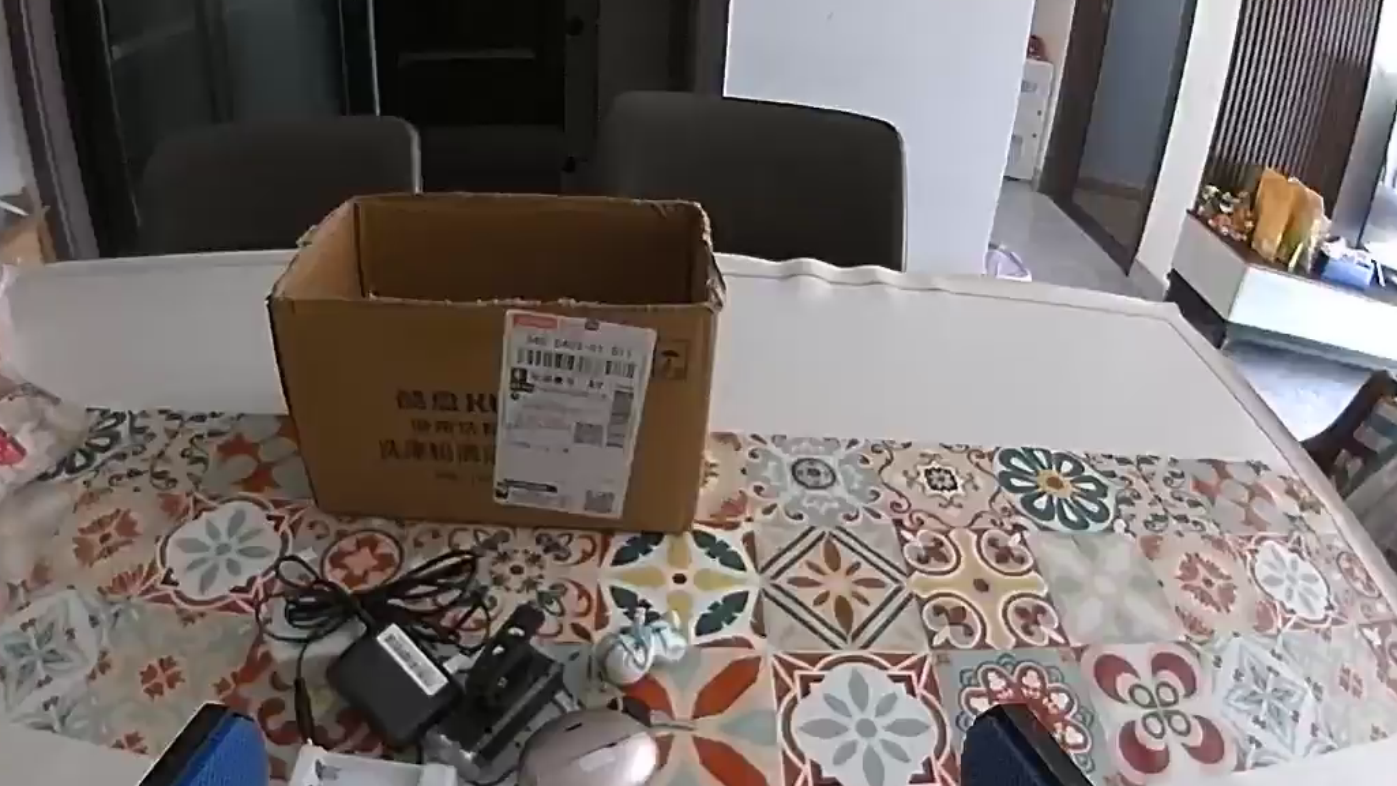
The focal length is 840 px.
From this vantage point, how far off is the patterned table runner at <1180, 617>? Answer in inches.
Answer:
17.7 inches
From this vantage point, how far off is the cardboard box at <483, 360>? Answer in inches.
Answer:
16.5 inches
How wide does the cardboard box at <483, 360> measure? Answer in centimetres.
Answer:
23.0 centimetres
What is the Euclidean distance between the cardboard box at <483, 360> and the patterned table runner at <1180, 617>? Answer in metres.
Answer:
0.460 metres
